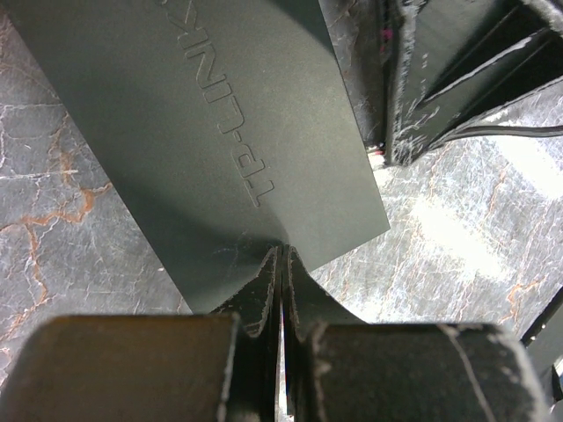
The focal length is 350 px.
Query: How far is the spot at pixel (410, 189) away from the spot at pixel (186, 50)?
a) 135 mm b) 252 mm c) 472 mm
Result: a
Query: Which is nearer to the camera, would you say: the spot at pixel (410, 189) or the spot at pixel (9, 250)?
a) the spot at pixel (9, 250) b) the spot at pixel (410, 189)
Result: a
Query: What depth does the camera see the spot at pixel (27, 300) at?
a) 72 mm b) 34 mm c) 153 mm d) 325 mm
Result: c
Query: Who's closer to the camera, the spot at pixel (36, 265) or the spot at pixel (186, 50)?
a) the spot at pixel (36, 265) b) the spot at pixel (186, 50)
Result: b
Query: I want to know how far the spot at pixel (246, 176) is from the camera.
a) 44 mm b) 140 mm c) 248 mm d) 79 mm
Result: b
Query: What's the spatial distance between the spot at pixel (27, 300) and the spot at pixel (246, 176)?
a) 37 mm b) 21 mm c) 114 mm d) 65 mm
Result: c
